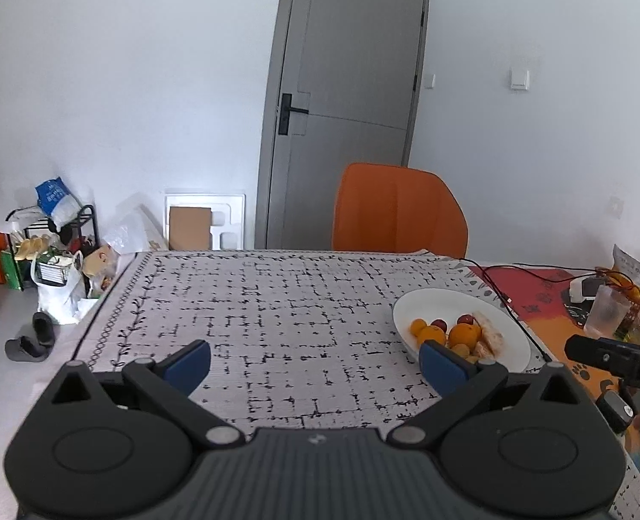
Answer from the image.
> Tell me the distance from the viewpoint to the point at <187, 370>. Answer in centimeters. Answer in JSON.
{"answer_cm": 10.9}
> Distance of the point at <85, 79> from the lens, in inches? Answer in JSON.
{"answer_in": 46.8}
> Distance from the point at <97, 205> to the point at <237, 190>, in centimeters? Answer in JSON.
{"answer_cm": 87.5}
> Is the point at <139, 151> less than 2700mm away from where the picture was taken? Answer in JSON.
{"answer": true}
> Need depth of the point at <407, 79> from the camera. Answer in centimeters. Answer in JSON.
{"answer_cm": 161.6}
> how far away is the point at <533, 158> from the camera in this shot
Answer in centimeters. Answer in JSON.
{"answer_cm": 92.2}
